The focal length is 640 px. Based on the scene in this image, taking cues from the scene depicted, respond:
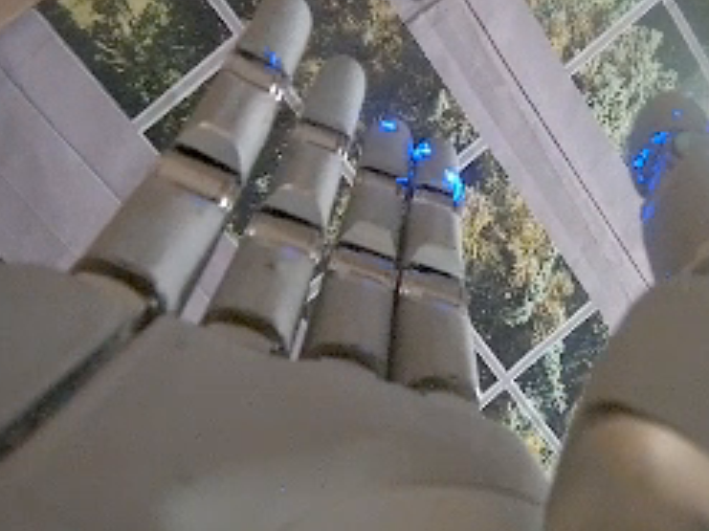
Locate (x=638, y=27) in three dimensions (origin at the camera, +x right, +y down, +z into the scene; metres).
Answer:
(0.267, -0.206, 0.559)

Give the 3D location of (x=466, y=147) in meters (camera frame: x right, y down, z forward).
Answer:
(0.106, -0.101, 0.580)

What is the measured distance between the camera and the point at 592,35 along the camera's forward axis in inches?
22.00

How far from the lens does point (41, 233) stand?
576mm

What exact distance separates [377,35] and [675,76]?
0.289 m

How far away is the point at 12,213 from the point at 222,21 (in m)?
0.227

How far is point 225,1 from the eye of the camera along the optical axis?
534 mm

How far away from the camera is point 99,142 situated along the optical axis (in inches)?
21.99

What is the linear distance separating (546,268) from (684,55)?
23.0cm

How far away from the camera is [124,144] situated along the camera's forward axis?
56.1cm

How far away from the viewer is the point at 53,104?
54.8cm

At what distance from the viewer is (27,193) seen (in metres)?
0.566

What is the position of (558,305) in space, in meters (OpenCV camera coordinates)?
(0.207, 0.037, 0.627)

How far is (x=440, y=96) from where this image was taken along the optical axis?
0.565 m

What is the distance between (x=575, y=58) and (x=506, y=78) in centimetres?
6.8

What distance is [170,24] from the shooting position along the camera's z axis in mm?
537
